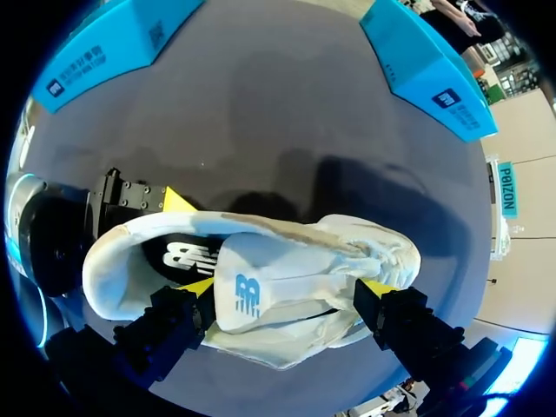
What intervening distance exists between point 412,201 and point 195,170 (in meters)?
0.293

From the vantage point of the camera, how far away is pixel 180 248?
119 millimetres

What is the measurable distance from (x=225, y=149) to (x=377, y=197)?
0.190 metres

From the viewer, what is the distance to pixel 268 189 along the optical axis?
0.600 ft

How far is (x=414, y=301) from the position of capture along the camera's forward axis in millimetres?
64

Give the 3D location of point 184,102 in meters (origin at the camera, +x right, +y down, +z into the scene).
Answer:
(-0.126, -0.133, 0.161)

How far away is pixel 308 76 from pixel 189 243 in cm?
24.9

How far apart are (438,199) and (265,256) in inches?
13.07

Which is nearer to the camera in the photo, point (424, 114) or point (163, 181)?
point (163, 181)

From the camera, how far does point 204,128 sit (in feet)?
0.550

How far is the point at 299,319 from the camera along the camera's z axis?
10.1cm

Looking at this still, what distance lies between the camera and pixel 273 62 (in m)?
0.190

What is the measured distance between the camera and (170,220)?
0.276ft

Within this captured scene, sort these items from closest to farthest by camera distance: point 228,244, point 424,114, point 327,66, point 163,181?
point 228,244 → point 163,181 → point 327,66 → point 424,114

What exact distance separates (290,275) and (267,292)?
17 millimetres

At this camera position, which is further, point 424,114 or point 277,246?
point 424,114

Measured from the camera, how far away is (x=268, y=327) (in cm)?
9.4

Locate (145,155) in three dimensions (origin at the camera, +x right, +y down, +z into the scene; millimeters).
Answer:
(-162, -65, 149)

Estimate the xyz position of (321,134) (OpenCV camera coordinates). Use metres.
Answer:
(0.036, -0.094, 0.200)

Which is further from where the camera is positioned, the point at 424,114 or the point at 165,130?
the point at 424,114

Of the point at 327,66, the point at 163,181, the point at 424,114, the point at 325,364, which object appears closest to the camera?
the point at 163,181

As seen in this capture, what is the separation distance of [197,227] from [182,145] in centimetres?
12.6

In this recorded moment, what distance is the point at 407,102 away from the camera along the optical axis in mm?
253
